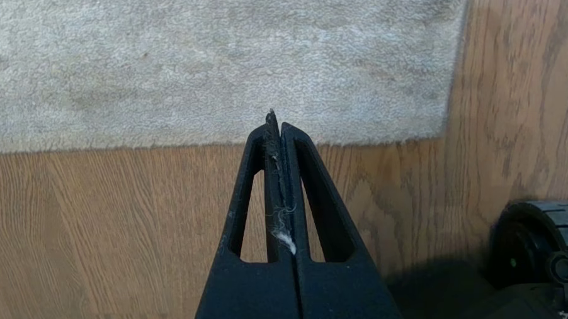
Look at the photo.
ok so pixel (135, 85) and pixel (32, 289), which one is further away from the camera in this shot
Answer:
pixel (32, 289)
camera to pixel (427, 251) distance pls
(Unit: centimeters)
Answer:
58.9
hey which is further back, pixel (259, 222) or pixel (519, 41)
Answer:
pixel (259, 222)
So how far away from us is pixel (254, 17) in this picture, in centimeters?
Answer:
42.7
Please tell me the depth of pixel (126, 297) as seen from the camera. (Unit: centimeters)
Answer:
59.5
